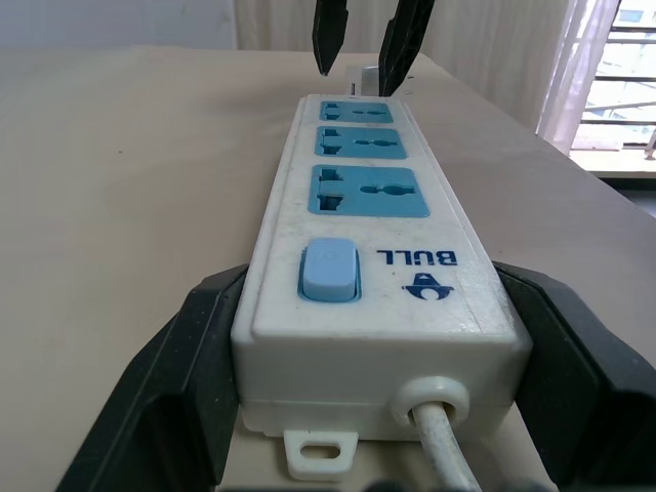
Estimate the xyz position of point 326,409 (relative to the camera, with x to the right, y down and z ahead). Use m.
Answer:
(0.000, 0.034, 0.083)

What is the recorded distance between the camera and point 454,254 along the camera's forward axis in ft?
0.312

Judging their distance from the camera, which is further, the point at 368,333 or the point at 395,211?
the point at 395,211

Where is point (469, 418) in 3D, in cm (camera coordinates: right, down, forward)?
(3.0, 3.6, 8.5)

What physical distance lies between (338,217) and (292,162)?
0.043 metres

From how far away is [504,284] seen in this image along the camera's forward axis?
87 millimetres

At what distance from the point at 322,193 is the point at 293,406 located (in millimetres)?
62

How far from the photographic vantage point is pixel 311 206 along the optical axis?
0.113m

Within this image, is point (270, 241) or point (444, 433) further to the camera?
point (270, 241)

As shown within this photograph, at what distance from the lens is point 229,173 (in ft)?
0.700

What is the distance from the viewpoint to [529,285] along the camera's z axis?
0.078 m

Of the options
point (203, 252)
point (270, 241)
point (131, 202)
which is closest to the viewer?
point (270, 241)

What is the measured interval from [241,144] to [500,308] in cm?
20.5

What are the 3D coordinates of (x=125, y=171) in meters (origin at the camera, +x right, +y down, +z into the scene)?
(-0.106, -0.040, 0.211)

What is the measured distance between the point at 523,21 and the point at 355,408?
1.477 m

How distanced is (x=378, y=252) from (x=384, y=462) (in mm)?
49

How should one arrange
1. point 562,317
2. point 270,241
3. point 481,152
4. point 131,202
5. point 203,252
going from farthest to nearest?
point 481,152 > point 131,202 > point 203,252 > point 270,241 > point 562,317

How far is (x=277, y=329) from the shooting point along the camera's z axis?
0.073 meters

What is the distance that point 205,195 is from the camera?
19.2 centimetres

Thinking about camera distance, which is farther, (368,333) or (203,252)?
(203,252)

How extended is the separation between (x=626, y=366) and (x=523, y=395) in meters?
0.022

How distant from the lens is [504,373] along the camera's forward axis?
76mm

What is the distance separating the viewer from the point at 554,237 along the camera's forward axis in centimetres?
17.0
